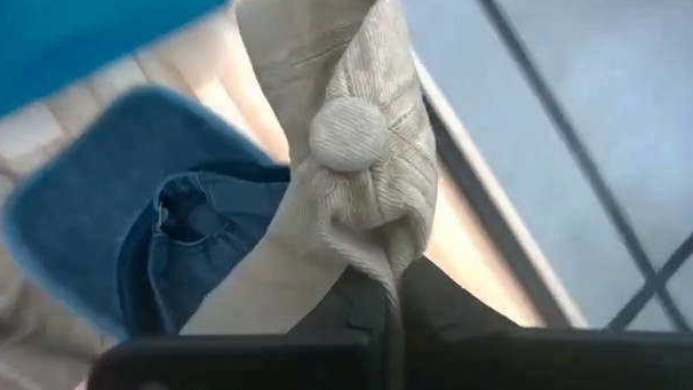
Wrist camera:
depth at the point at [336, 48]:
11 cm
distant one of the point at [468, 80], the point at [670, 191]:
The point at [670, 191]
nearest pick (the point at [455, 196], the point at [542, 93]):
The point at [455, 196]
greater camera distance (the point at [143, 222], the point at [454, 144]):
The point at [454, 144]
